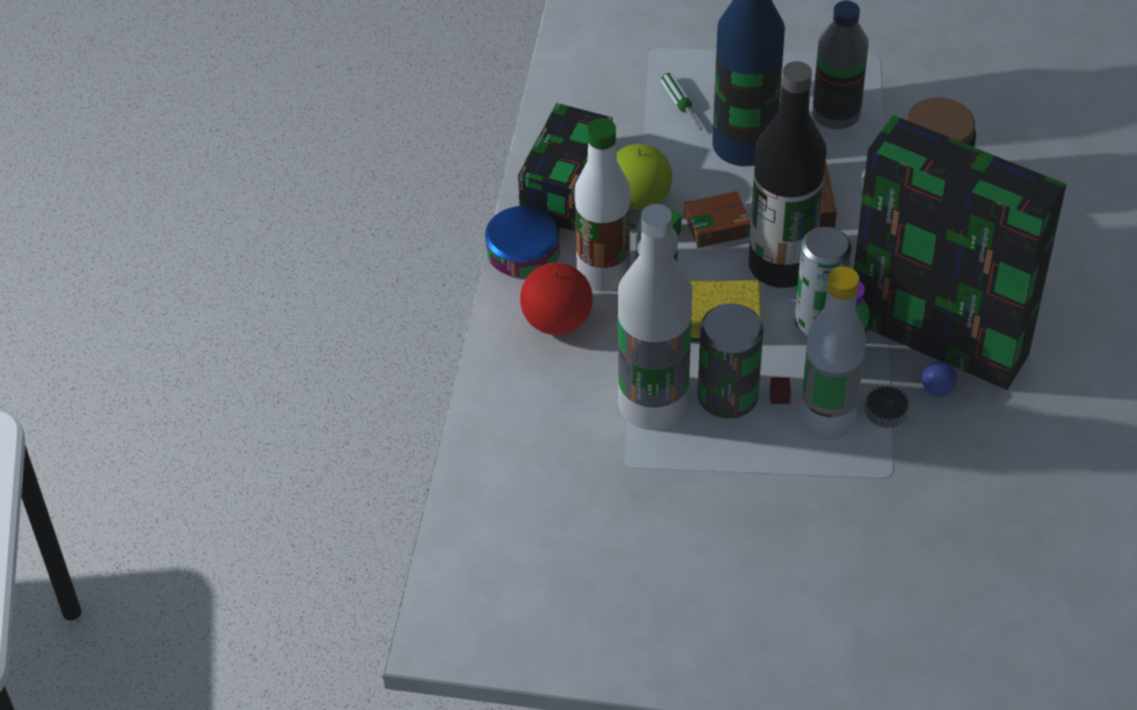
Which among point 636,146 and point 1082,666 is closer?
point 1082,666

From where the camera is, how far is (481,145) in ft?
13.046

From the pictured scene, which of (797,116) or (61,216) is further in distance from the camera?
(61,216)

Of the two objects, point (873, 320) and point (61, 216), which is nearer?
point (873, 320)

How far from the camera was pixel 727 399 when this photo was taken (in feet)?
8.070

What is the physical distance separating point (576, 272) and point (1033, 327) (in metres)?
0.497

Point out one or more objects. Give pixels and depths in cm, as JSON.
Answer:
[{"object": "bottle", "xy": [655, 329], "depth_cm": 235.0}, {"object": "cube", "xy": [780, 390], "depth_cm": 248.8}]

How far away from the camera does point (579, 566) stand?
7.796ft

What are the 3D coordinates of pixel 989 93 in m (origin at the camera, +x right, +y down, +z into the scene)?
(0.507, -0.315, 2.790)

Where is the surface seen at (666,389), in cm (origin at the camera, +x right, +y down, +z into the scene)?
(10.3, 3.6, 243.0)

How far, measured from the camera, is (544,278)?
252.5 cm

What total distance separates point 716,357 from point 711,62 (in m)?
0.554

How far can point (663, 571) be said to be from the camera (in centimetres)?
237.1

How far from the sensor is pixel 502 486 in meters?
2.441

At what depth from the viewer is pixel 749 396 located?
2466mm

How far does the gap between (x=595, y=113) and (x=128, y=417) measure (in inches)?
48.95

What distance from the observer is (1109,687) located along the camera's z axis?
2276 millimetres

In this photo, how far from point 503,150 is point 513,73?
0.617 feet
